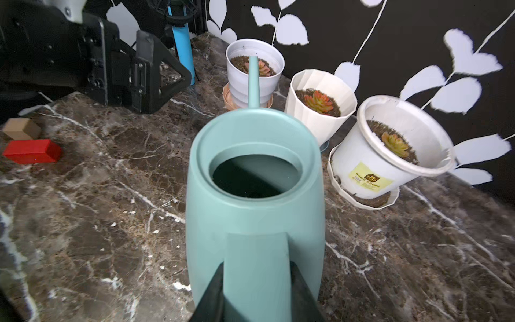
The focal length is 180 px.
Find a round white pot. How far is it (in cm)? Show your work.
Pixel: (322, 124)
Endpoints: (293, 76), (341, 124)
Size in pixels = √((341 − 293)² + (124 − 76)²) = 68 px
Physical size ≈ 14.0 cm
Depth = focal length × physical size ÷ size in pixels = 180 × 14.0 ÷ 68 = 37.1 cm
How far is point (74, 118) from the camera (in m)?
0.388
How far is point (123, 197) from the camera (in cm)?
32.4
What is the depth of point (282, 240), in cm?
7.8
